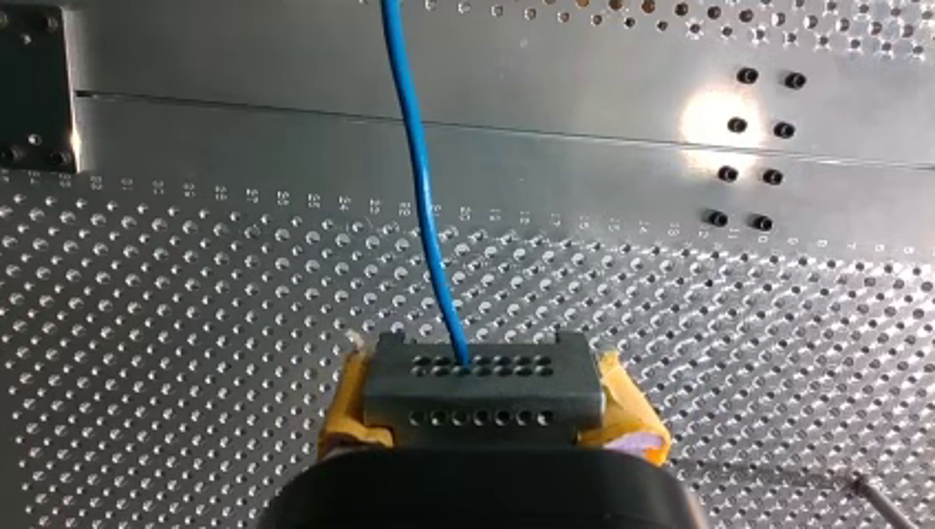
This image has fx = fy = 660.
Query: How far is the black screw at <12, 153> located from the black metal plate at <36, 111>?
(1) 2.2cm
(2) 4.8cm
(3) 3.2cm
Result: (3) 3.2cm
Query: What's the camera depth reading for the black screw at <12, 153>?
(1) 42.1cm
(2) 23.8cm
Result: (1) 42.1cm
